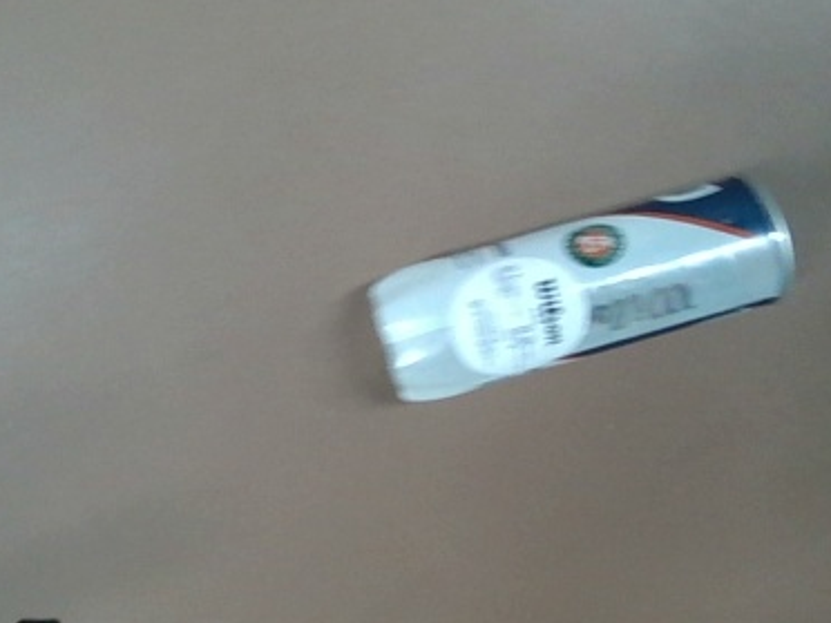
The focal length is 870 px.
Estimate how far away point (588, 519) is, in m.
0.549
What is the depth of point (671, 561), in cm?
55.6
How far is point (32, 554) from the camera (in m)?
0.545
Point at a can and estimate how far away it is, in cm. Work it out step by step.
Location: (561, 293)
Edge pixels: (383, 345), (788, 225)
Span in pixels = √((788 − 383)² + (345 − 225)²) = 422 px
Actual span ≈ 21.6 cm
Distance from the camera = focal length × actual span ÷ span in pixels = 870 × 21.6 ÷ 422 = 44.5 cm
